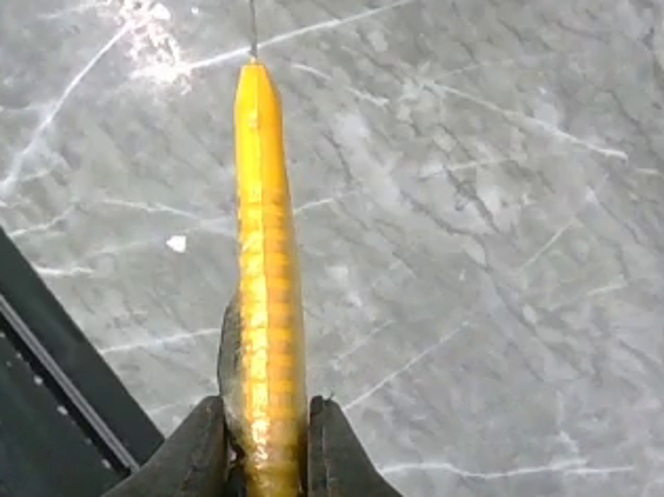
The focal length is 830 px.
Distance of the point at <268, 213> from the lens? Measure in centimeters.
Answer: The point at <268, 213> has a depth from the camera of 13.9 centimeters.
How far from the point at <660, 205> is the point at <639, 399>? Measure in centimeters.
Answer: The distance of the point at <639, 399> from the point at <660, 205> is about 9.2 centimeters.
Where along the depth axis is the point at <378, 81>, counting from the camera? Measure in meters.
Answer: The depth of the point at <378, 81> is 0.376 meters.
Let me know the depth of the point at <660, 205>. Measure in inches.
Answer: Relative to the camera, the point at <660, 205> sits at a depth of 14.6 inches.
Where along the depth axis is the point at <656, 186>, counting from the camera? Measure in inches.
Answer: The point at <656, 186> lies at roughly 14.6 inches from the camera.
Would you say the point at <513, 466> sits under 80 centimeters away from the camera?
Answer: Yes
